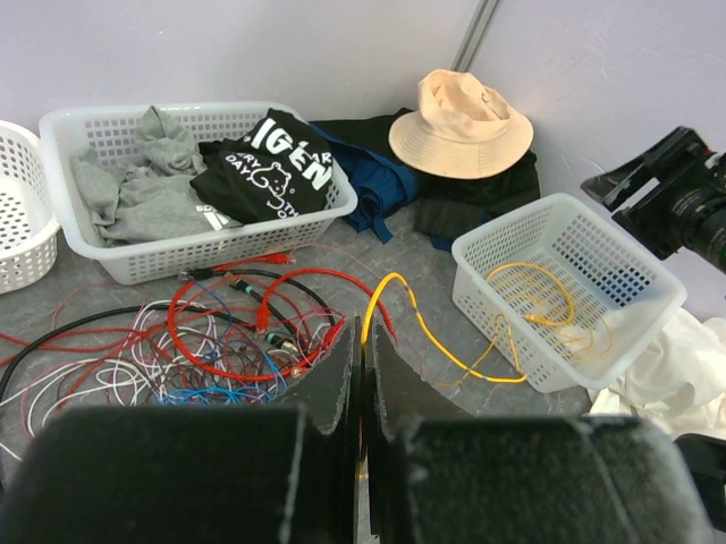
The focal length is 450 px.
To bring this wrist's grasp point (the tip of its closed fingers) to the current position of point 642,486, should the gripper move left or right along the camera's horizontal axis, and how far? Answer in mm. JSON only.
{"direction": "right", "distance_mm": 20}

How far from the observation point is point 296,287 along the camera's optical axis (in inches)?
24.37

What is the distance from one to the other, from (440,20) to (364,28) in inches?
6.57

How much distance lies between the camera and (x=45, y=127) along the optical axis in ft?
1.762

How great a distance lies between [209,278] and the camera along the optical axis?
0.582m

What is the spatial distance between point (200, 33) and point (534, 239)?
63.2 centimetres

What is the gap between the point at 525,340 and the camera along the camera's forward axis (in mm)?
568

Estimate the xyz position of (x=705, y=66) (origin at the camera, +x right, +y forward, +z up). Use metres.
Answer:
(0.468, 0.614, 0.289)

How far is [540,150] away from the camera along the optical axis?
84.8 cm

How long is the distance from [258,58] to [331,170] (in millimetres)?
224

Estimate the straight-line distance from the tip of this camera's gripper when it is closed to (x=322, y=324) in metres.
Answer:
0.446

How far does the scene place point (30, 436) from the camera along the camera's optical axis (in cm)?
41.6

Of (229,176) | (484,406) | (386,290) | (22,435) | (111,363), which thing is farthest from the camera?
(386,290)

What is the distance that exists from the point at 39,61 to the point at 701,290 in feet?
3.206

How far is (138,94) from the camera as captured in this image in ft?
2.049

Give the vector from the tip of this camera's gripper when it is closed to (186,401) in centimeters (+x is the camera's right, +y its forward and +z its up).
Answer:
(-19.2, 32.0, -11.7)

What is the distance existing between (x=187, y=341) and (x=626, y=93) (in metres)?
0.745

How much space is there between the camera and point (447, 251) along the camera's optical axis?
756 millimetres

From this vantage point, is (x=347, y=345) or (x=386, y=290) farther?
(x=386, y=290)

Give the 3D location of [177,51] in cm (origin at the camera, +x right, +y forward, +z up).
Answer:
(-26.5, 60.9, 30.8)

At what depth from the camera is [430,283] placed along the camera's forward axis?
69.9 centimetres

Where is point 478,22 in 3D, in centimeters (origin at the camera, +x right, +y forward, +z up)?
(21.0, 85.3, 48.7)

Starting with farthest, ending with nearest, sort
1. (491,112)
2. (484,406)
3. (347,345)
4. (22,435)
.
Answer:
(491,112) → (484,406) → (22,435) → (347,345)

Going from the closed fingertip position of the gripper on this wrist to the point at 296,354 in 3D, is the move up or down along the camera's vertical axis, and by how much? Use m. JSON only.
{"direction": "down", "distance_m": 0.080}

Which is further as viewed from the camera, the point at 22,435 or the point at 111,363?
the point at 111,363

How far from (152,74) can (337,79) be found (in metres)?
0.310

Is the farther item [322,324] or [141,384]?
[322,324]
